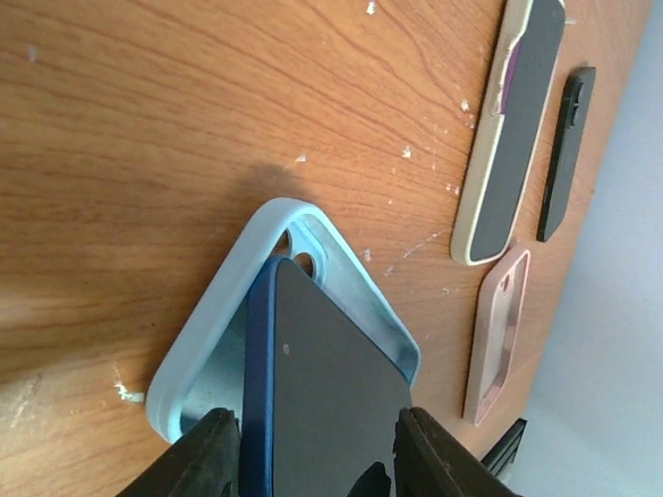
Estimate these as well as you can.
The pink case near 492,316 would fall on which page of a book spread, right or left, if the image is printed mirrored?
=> Left
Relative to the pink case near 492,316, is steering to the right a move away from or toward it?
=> Toward
